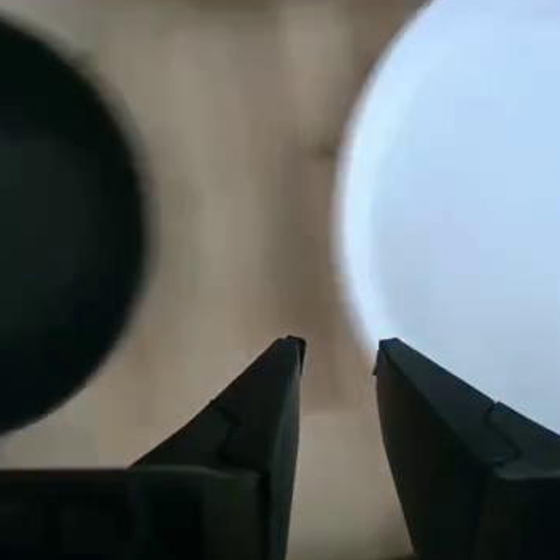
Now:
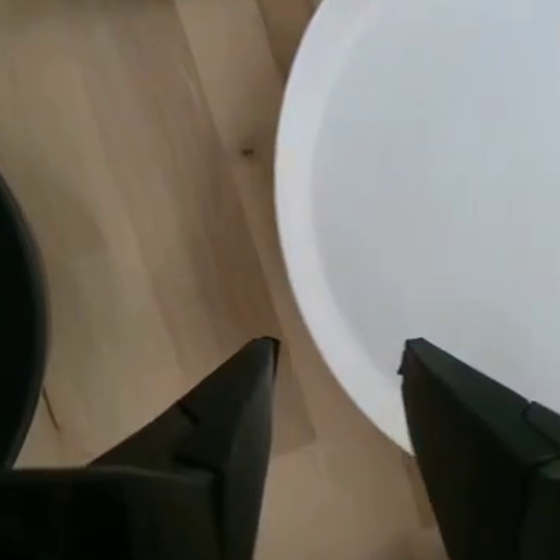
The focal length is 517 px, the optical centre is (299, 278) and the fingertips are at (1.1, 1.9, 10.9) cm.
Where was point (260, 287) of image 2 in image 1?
[320, 273]
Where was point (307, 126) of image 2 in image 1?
[376, 135]
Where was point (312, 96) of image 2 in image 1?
[387, 107]
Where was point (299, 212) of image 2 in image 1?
[361, 208]
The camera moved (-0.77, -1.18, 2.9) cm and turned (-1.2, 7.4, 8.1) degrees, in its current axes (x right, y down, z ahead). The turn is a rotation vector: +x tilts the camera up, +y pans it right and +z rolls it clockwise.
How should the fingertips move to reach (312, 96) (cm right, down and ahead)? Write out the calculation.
In image 1: (387, 107)
Lens distortion: small
Without the rotation = (387, 107) rotated by (1.2, -7.4, -8.1) degrees = (294, 91)
Parallax in x = 294 - 312 = -18 px
Pixels from centre = 294 - 299 = -5 px
Depth = (focal length * move right - pixels from centre * move ahead) / parallax = (517 * (-0.77) - (-5) * 2.9) / (-18) = (-398.09 - (-14.5)) / (-18) = -383.59 / (-18) = 21.3 cm
Right of the camera = (x - centre x) * depth / focal length = (312 - 299) * 21.3 / 517 = 0.5 cm
Down from the camera = (y - centre y) * depth / focal length = (96 - 278) * 21.3 / 517 = -7.5 cm
Offset = (right, down, depth) - fingertips = (0.5, -7.5, 21.3) - (1.1, 1.9, 10.9) = (-0.6, -9.4, 10.4) cm
Would the fingertips close on that exact spot? no
